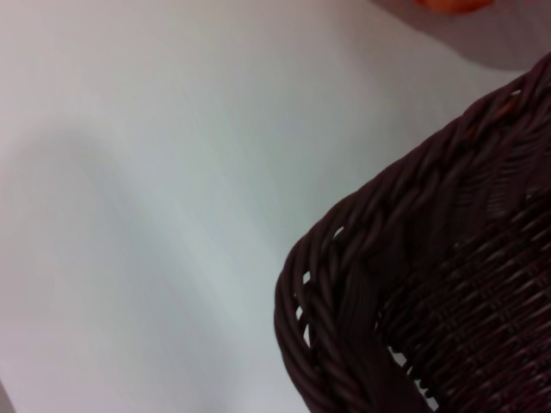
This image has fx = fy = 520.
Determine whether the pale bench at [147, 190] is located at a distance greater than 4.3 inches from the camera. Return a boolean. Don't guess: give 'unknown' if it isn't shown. true
